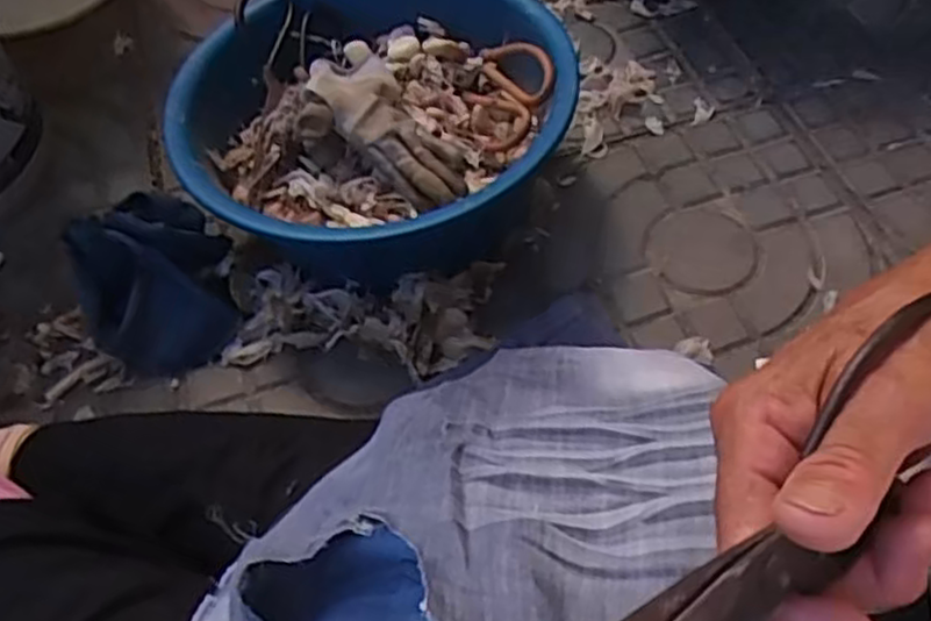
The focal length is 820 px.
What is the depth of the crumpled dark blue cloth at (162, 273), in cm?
69.3
